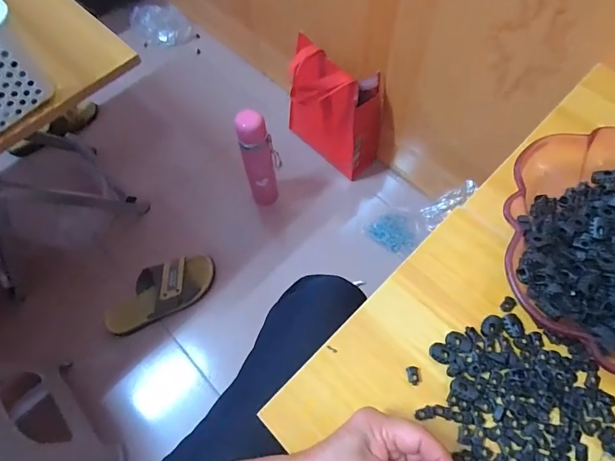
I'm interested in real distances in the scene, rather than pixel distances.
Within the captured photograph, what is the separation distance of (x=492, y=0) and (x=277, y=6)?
533 mm

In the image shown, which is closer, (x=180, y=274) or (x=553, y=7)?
(x=553, y=7)

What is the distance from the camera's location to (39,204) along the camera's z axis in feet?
2.696

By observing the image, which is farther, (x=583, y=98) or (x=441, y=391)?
(x=583, y=98)

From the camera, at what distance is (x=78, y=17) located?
0.524 meters

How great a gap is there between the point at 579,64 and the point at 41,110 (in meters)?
0.705

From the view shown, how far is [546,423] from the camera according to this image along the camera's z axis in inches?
12.63

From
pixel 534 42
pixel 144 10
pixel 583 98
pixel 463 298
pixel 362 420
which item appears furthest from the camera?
pixel 144 10

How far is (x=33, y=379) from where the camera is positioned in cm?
77.2

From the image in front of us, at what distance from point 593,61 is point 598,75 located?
2.4 centimetres

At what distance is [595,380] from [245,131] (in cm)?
66.0

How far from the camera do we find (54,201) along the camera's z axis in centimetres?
84.8

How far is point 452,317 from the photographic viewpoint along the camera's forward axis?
36.3 centimetres

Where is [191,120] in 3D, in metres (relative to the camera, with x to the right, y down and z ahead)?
(-0.406, -0.382, 1.323)

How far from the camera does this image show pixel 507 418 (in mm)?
322

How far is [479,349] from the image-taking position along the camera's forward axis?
347mm

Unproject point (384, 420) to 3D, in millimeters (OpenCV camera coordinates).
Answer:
(57, 140, 280)

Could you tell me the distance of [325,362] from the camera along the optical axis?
1.152 ft

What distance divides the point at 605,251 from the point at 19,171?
1.217m

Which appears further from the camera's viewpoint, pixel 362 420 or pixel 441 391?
pixel 441 391

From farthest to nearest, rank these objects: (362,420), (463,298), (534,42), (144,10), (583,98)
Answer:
(144,10), (534,42), (583,98), (463,298), (362,420)

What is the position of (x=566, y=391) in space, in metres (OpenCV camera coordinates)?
(0.222, 0.139, 0.326)

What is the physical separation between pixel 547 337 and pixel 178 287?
0.715 m
